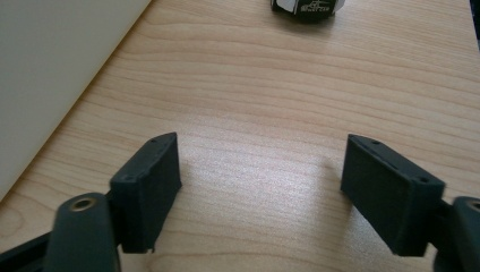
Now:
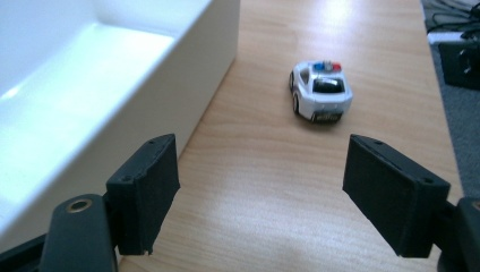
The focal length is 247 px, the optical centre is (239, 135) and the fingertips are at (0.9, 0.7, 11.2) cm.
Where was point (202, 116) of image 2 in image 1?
[145, 13]
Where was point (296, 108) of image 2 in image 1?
[273, 2]
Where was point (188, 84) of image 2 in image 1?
out of view
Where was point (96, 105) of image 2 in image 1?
out of view
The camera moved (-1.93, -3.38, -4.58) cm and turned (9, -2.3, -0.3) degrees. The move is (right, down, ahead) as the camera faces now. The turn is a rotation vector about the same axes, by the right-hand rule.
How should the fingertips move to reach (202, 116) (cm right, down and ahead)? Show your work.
Same point in image 1: (145, 13)
Lens distortion: small
Corrected for the turn = (145, 13) rotated by (-9, 2.3, 0.3) degrees = (162, 59)
Shift in y = 59 − 116 = -57 px
Pixels from centre = 59 − 135 = -76 px
Depth = (focal length × move down − pixels from centre × move ahead) ÷ shift = (247 × (-3.38) − (-76) × (-4.58)) ÷ (-57) = (-834.86 − 348.08) ÷ (-57) = -1182.94 ÷ (-57) = 20.8 cm
Right of the camera = (x − centre x) × depth ÷ focal length = (202 − 239) × 20.8 ÷ 247 = -3.1 cm
Down from the camera = (y − centre y) × depth ÷ focal length = (116 − 135) × 20.8 ÷ 247 = -1.6 cm
From the fingertips = (right, down, depth) − fingertips = (-3.1, -1.6, 20.8) − (0.9, 0.7, 11.2) = (-4.0, -2.3, 9.6) cm
If I closed now, would that point be between the fingertips? no
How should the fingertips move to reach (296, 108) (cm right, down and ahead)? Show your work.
Same point in image 1: (273, 2)
Lens distortion: small
Corrected for the turn = (273, 2) rotated by (-9, 2.3, 0.3) degrees = (281, 48)
Shift in y = 48 − 108 = -60 px
Pixels from centre = 48 − 135 = -87 px
Depth = (focal length × move down − pixels from centre × move ahead) ÷ shift = (247 × (-3.38) − (-87) × (-4.58)) ÷ (-60) = (-834.86 − 398.46) ÷ (-60) = -1233.32 ÷ (-60) = 20.6 cm
Right of the camera = (x − centre x) × depth ÷ focal length = (296 − 239) × 20.6 ÷ 247 = 4.8 cm
Down from the camera = (y − centre y) × depth ÷ focal length = (108 − 135) × 20.6 ÷ 247 = -2.3 cm
From the fingertips = (right, down, depth) − fingertips = (4.8, -2.3, 20.6) − (0.9, 0.7, 11.2) = (3.9, -3.0, 9.4) cm
If I closed now, would that point be between the fingertips? no
